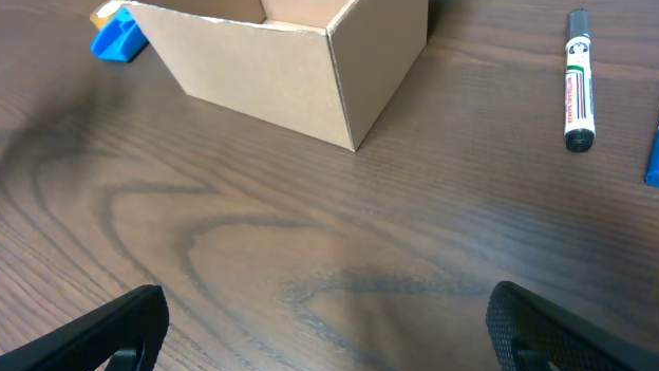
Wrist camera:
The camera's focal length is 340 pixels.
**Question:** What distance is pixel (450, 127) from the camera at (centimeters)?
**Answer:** Its depth is about 24.8 centimeters.

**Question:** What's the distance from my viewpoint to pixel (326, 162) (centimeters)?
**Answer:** It's 25.3 centimeters away.

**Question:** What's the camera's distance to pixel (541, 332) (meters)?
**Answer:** The camera is 0.071 meters from pixel (541, 332).

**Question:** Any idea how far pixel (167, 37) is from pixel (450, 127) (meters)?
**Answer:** Just about 0.220 meters.

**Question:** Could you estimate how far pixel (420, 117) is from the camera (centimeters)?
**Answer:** About 25.9 centimeters.

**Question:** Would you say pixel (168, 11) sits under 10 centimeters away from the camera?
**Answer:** No.

